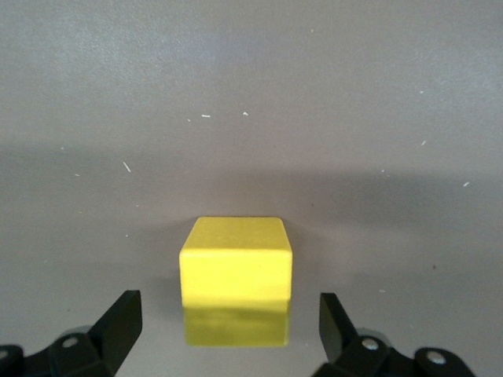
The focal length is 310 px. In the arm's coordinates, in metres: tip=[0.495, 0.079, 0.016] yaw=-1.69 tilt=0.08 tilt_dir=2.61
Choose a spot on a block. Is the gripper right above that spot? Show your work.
Block: pixel (236, 279)
Going straight down, the gripper lands at: (233, 300)
Offset right in the picture ≈ 0.005 m
Offset up in the picture ≈ 0.027 m
Picture right, in the arm's axes = (cos(yaw), sin(yaw)) = (cos(-1.69), sin(-1.69)) = (-0.119, -0.993)
Picture up, in the arm's axes = (-sin(yaw), cos(yaw)) = (0.993, -0.119)
Move = offset right · picture right + offset up · picture up = 0.005 · (-0.119, -0.993) + 0.027 · (0.993, -0.119) = (0.026, -0.008) m
Goal = tip + move = (0.495, 0.079) + (0.026, -0.008) = (0.521, 0.071) m
Length of the move = √(0.026² + (-0.008)²) = 0.027 m
Lined up (within 0.02 m)? 0.027 ≥ 0.02, so no
